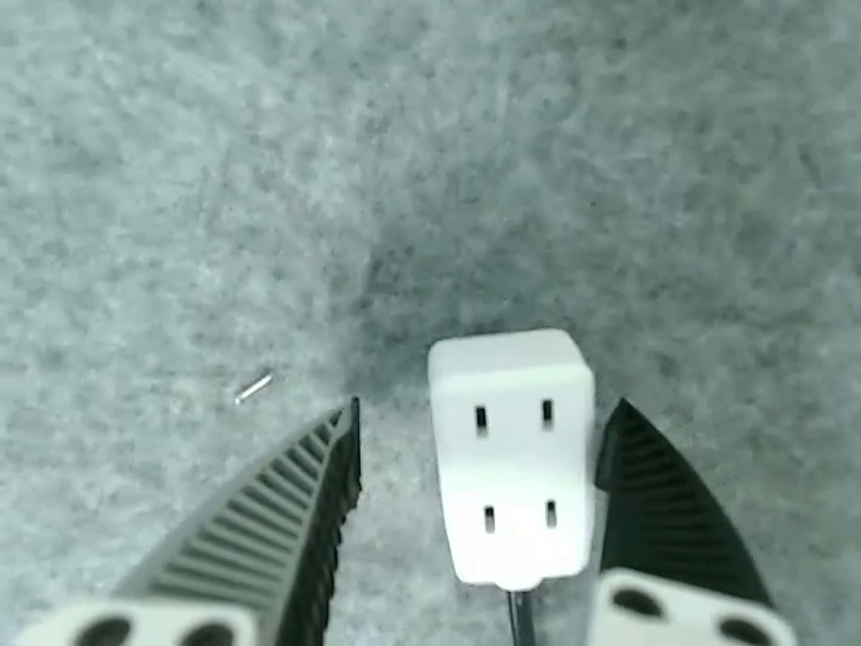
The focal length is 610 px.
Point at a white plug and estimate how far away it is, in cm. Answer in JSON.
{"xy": [513, 396], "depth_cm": 10.1}
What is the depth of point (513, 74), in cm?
10.9
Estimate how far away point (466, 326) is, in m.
0.124
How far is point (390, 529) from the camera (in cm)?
13.9
